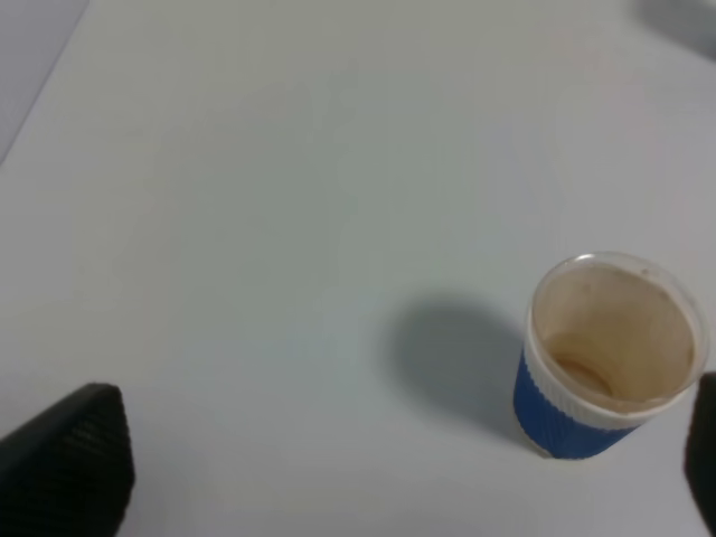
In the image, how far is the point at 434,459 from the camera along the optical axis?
1.273 feet

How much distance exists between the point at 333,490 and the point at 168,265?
0.19 metres

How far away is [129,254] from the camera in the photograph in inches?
18.53

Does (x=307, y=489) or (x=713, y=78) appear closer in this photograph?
(x=307, y=489)

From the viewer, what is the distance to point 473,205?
492mm

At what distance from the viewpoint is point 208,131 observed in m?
0.53

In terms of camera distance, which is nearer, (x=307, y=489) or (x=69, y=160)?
(x=307, y=489)

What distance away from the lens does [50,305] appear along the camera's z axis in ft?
1.47

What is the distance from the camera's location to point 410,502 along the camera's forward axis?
1.224 feet

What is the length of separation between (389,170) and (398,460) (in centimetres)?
21.9

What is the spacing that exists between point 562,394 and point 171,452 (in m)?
0.22

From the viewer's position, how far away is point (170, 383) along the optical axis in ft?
1.37

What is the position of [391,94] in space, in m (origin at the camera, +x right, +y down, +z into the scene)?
(0.028, -0.138, 0.555)

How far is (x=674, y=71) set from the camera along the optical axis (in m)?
0.56

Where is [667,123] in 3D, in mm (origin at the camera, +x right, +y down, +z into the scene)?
(240, -109, 531)

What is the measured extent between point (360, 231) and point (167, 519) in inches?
8.75

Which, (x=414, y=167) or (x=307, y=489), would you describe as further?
(x=414, y=167)

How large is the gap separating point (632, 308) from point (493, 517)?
133 mm

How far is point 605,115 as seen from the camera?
1.762 ft

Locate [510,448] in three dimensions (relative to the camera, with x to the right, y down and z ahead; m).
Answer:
(0.088, 0.105, 0.392)

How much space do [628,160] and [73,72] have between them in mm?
450
